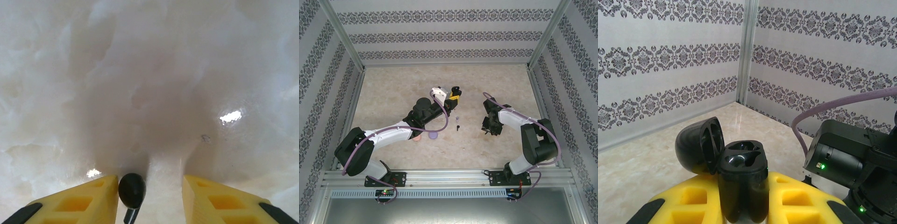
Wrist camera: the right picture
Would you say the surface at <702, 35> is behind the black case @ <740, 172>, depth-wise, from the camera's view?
yes

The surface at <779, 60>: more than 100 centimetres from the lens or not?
no

